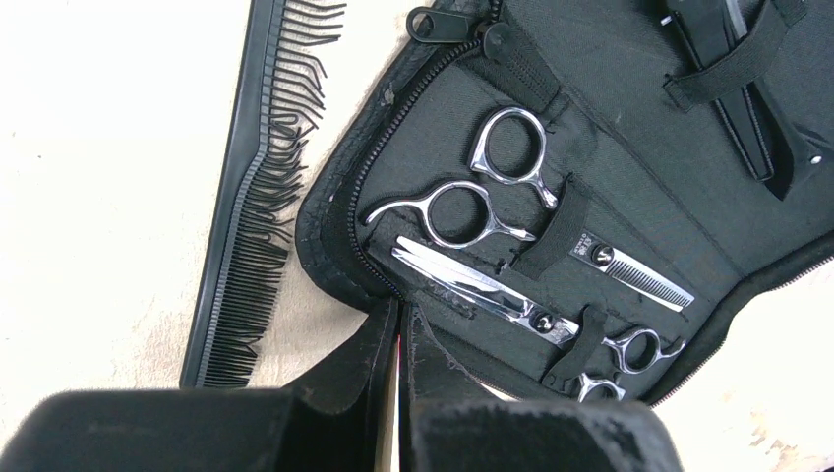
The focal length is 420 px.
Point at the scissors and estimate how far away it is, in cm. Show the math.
Location: (482, 166)
Opposite edges: (509, 184), (540, 123)
Span in the image = √((540 − 509)² + (184 − 123)²) = 68 px
Actual span ≈ 2.3 cm
Distance = focal length × actual span / span in the image = 420 × 2.3 / 68 = 14.2 cm
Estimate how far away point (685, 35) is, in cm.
14.3
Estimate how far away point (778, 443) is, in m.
0.306
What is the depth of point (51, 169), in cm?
11.1
